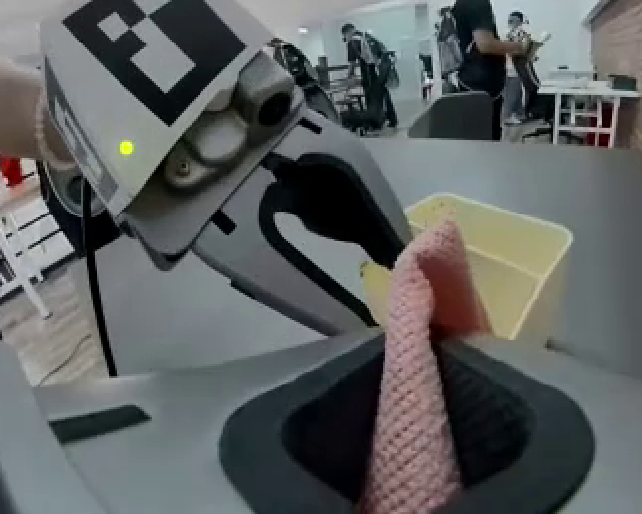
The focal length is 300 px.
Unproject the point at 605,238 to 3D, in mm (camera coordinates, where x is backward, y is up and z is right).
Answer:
(-256, 1, 334)

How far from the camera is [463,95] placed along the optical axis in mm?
1067

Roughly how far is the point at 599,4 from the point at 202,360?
347.4cm

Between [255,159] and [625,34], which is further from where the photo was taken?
[625,34]

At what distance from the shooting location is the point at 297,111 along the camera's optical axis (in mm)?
150

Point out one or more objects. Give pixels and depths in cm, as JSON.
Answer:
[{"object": "pink knitted cloth", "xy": [417, 269], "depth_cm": 11.1}]

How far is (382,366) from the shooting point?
92mm

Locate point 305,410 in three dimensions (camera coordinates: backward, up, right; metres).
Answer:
(-0.068, -0.034, -0.005)

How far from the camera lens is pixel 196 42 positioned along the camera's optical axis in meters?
0.098

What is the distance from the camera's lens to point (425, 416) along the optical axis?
0.080 metres

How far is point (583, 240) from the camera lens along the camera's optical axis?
0.885ft

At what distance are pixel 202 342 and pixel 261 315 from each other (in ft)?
0.221

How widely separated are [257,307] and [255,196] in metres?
0.229

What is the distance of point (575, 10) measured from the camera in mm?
2191

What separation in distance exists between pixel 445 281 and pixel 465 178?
45.8 cm

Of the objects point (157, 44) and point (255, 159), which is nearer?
point (157, 44)

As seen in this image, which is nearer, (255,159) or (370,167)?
(255,159)

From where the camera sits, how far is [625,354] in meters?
0.161
